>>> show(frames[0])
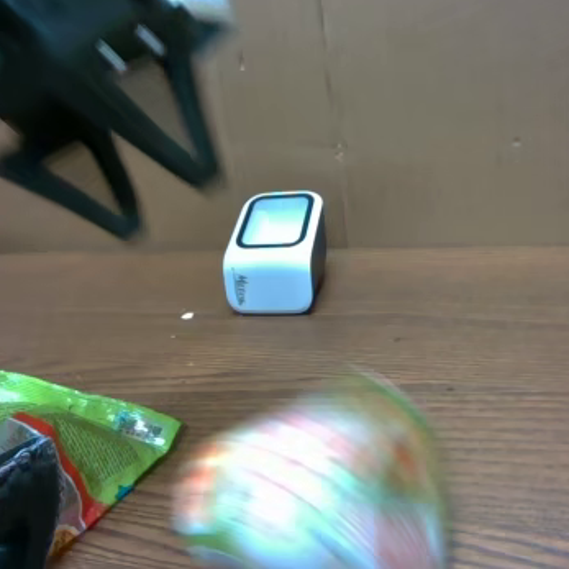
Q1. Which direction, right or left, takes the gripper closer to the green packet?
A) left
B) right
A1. A

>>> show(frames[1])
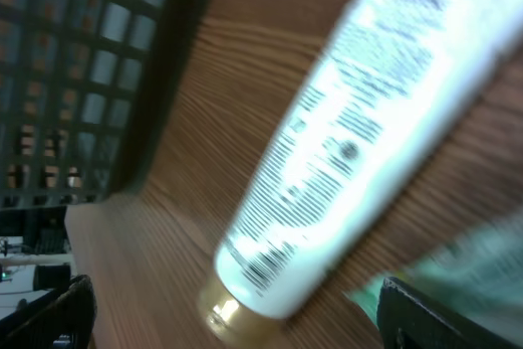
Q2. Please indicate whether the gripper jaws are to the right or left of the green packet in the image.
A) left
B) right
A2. A

